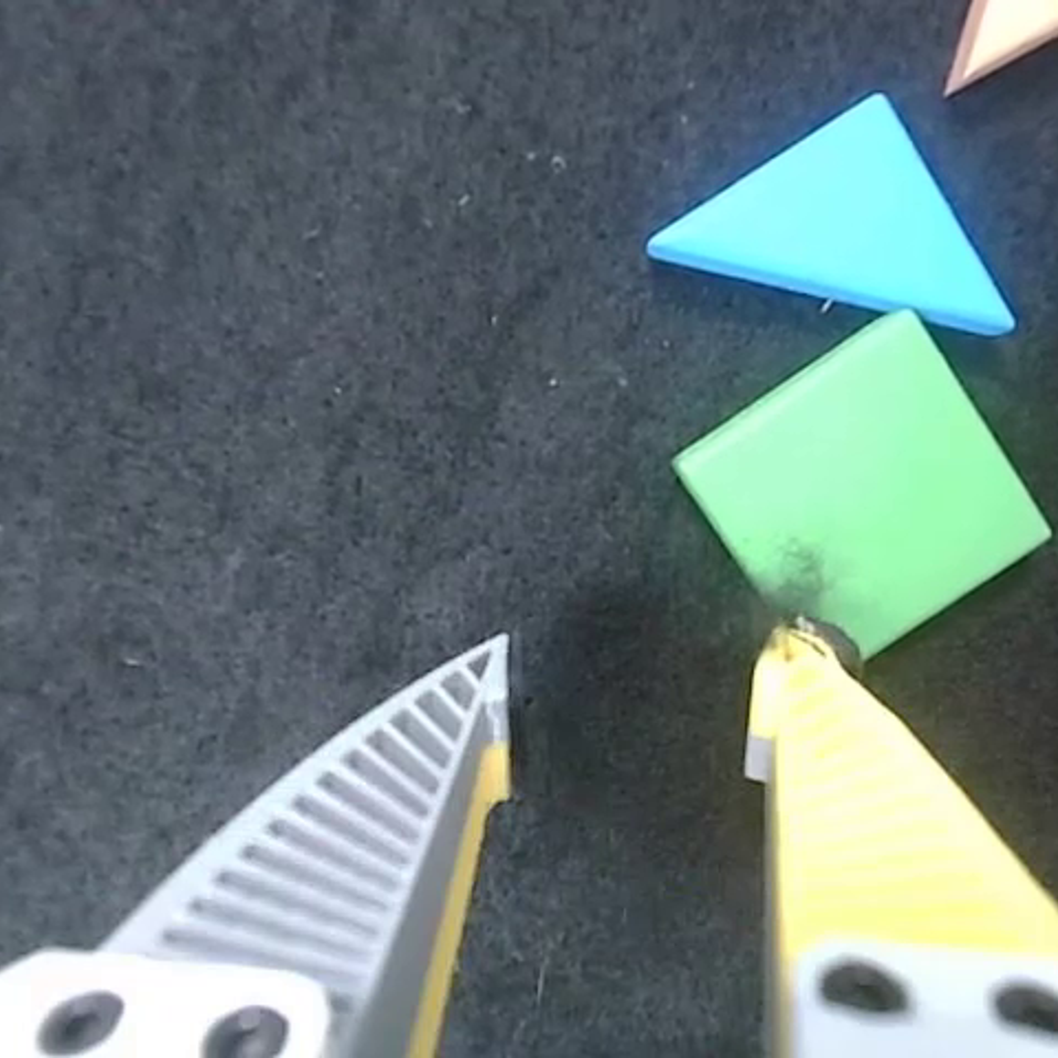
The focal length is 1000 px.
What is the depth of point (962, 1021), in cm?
6.8
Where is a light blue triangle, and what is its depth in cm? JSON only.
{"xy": [843, 219], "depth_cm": 12.6}
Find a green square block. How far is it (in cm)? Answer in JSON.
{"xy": [862, 490], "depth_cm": 12.7}
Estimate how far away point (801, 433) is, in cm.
12.6
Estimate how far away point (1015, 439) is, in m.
0.133
